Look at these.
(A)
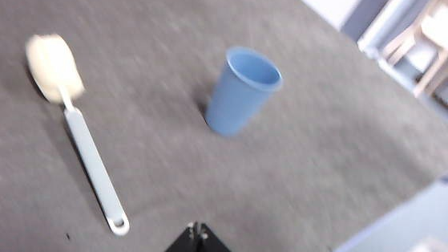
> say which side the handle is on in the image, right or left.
left
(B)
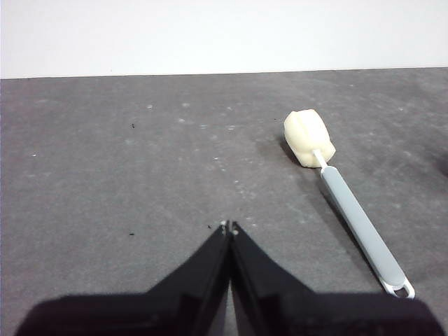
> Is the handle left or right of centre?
right
